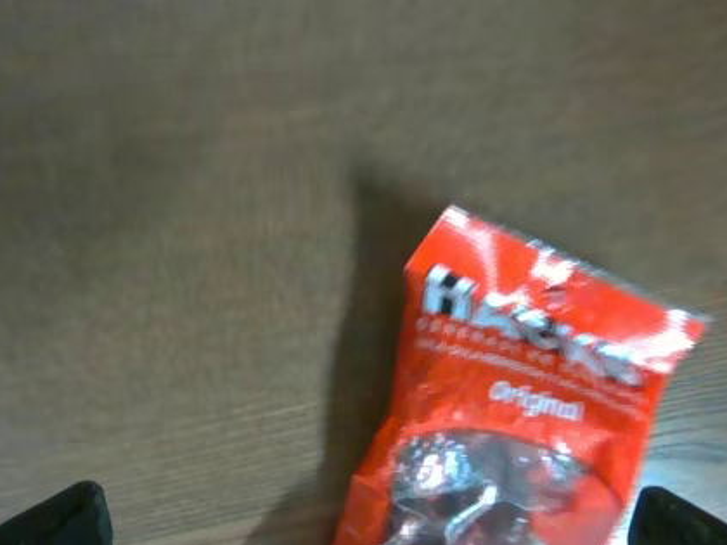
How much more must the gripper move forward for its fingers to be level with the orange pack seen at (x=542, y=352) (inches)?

4.0

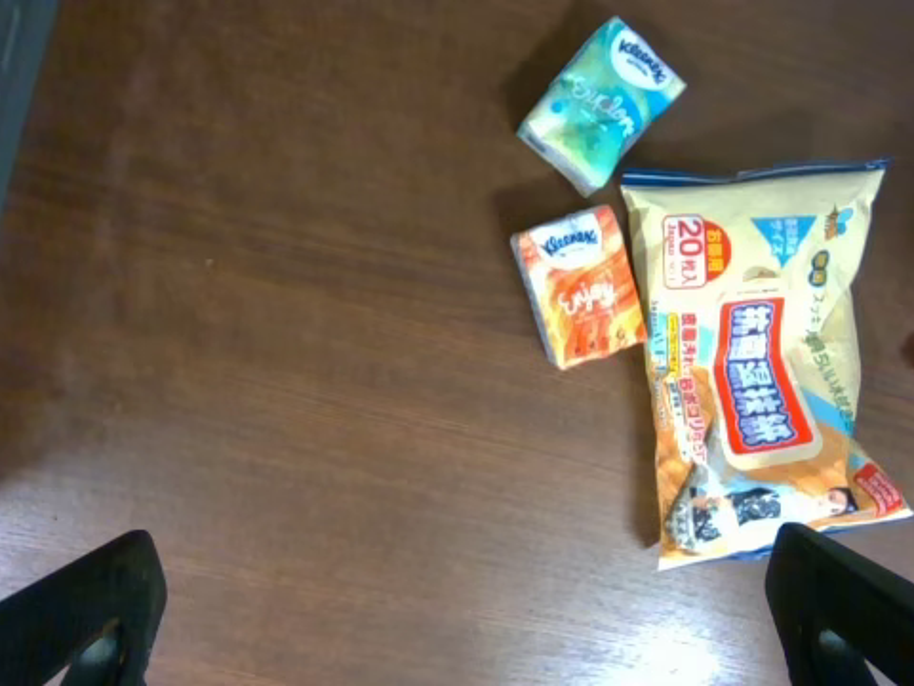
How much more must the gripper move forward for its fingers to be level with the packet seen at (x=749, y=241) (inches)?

9.4

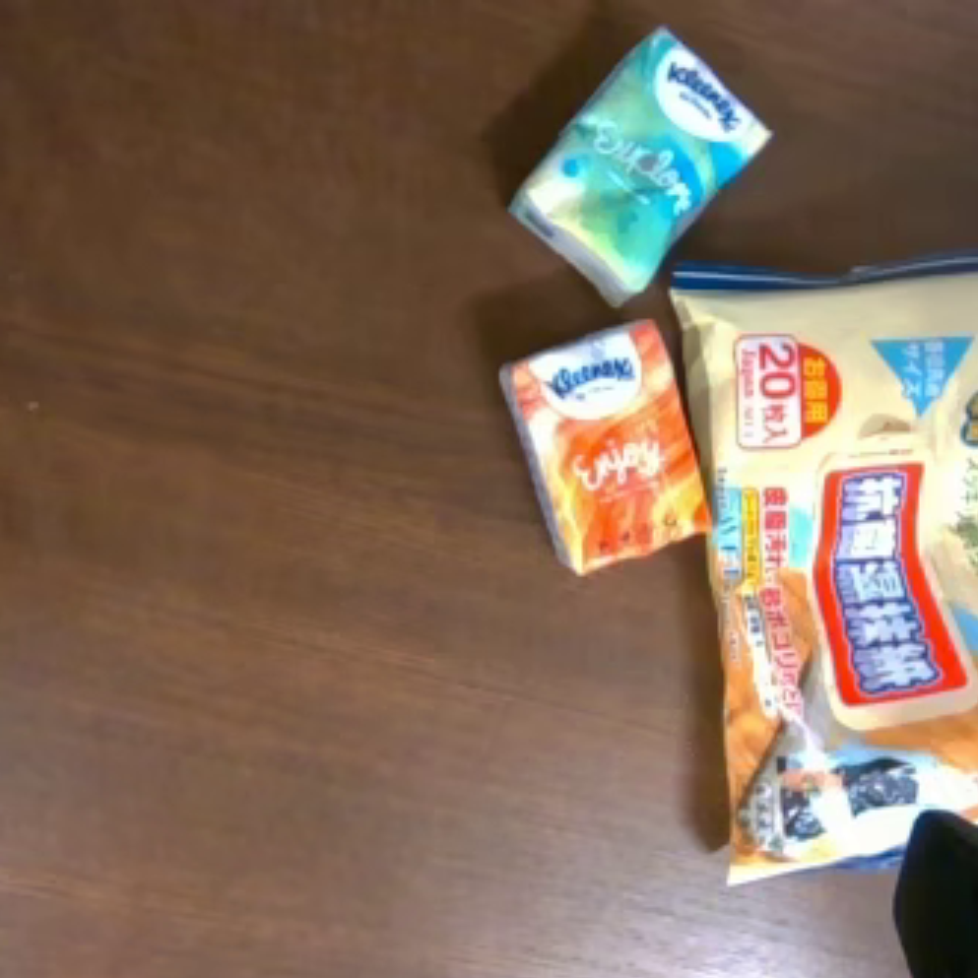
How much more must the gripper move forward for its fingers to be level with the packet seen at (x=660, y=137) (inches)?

10.3

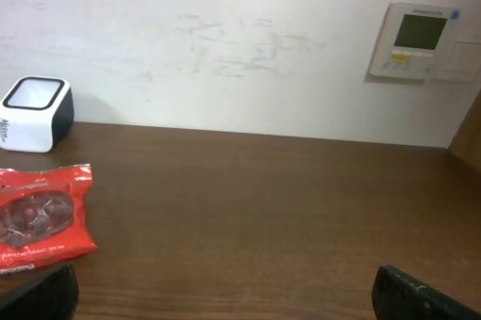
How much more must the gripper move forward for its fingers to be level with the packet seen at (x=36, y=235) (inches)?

6.5

